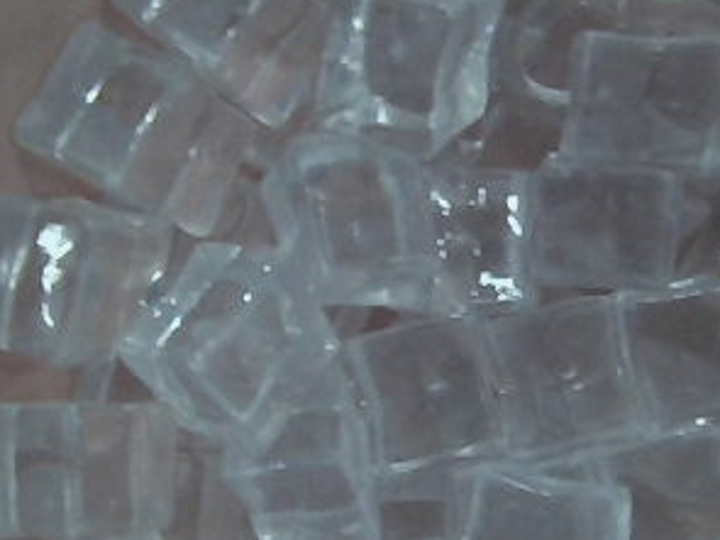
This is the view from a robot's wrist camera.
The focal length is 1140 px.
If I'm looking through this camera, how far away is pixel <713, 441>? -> I'd estimate 183 millimetres.
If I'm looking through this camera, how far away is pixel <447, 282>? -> I'd estimate 182 millimetres.
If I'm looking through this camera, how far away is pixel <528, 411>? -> I'd estimate 183 millimetres.
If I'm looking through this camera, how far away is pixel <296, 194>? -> I'd estimate 175 millimetres.
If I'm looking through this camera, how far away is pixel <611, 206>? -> I'd estimate 184 millimetres.
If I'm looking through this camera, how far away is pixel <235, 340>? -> I'd estimate 174 millimetres.
